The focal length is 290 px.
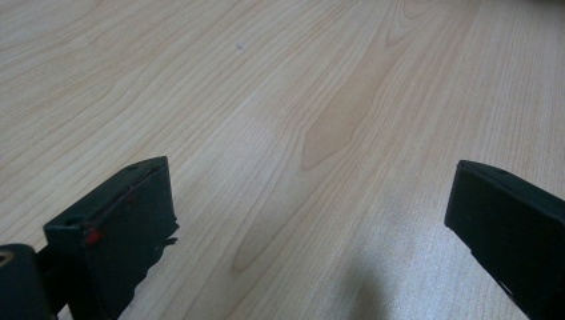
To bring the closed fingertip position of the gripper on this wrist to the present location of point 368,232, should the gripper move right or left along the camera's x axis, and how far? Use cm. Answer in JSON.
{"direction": "right", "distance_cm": 2.9}

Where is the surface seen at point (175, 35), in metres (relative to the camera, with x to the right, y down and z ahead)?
(-0.079, -0.092, 0.211)

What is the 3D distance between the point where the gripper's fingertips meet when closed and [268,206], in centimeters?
3.1

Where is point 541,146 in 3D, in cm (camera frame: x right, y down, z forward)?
(14.6, -0.8, 16.2)

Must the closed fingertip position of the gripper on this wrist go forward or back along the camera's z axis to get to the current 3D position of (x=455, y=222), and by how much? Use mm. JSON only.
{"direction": "back", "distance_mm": 27}

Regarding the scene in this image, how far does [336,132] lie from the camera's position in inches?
6.40

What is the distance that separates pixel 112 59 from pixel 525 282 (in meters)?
0.233

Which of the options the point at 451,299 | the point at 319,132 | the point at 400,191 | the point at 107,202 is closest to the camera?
the point at 107,202

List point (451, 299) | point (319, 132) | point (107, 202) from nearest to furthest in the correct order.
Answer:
point (107, 202), point (451, 299), point (319, 132)

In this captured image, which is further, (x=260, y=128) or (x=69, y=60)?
(x=69, y=60)

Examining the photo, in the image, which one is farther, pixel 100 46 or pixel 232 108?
pixel 100 46

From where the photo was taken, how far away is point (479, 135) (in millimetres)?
165

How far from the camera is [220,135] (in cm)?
15.9

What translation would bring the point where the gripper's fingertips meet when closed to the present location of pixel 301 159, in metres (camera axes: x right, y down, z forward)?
(0.000, -0.008, 0.038)

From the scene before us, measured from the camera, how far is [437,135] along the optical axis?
0.537 feet

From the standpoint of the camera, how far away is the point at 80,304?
6.0 centimetres

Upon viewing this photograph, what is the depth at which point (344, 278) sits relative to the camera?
118 mm

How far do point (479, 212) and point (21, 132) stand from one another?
21.1 cm

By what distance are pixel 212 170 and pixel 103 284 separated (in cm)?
8.8

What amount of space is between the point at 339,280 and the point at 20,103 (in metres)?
0.201

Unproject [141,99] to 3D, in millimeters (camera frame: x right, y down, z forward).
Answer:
(-84, -37, 173)

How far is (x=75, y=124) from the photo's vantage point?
0.160 metres

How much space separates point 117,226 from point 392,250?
107mm

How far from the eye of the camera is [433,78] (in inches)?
7.58

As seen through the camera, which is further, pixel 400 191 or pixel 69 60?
pixel 69 60

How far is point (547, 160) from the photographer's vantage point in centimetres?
15.6

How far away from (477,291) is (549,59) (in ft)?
0.638
